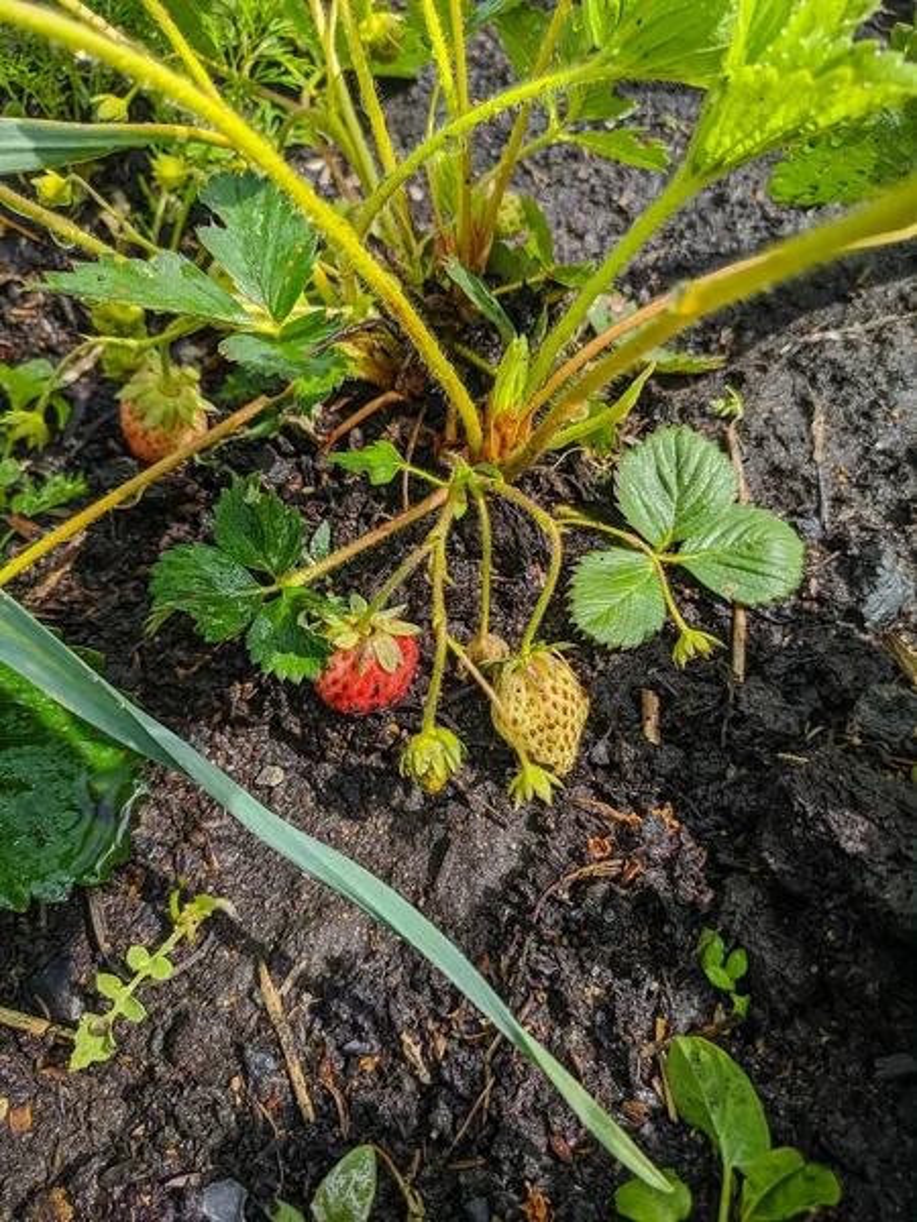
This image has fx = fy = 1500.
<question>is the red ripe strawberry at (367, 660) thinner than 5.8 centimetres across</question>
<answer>Yes</answer>
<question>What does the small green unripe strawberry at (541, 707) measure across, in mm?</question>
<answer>I'd say 23 millimetres.</answer>
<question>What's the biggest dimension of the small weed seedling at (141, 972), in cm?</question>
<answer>Around 5.2 centimetres, longest side.</answer>
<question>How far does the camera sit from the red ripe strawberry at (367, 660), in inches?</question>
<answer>14.4 inches, roughly.</answer>
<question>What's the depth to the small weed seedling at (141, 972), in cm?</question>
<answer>Close to 35.9 centimetres.</answer>
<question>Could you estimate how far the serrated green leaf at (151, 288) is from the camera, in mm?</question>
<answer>332 millimetres from the camera.</answer>
